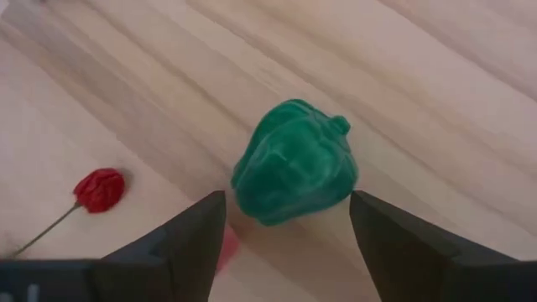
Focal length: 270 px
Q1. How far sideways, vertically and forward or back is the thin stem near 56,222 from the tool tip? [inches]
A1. 5.4in left, 1.6in down and 1.6in forward.

